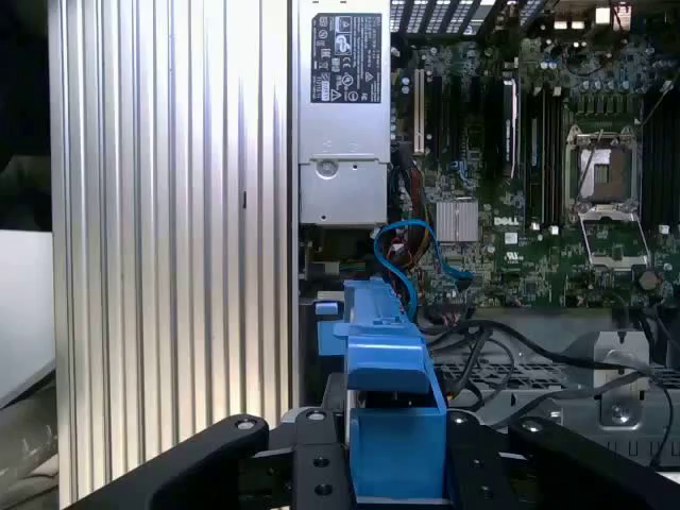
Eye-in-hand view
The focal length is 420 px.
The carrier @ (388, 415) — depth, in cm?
10.1 cm
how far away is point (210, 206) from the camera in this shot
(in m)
0.468 m
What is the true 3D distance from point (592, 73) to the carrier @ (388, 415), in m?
0.477 m
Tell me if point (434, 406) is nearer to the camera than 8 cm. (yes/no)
No
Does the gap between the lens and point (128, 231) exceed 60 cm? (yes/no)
No
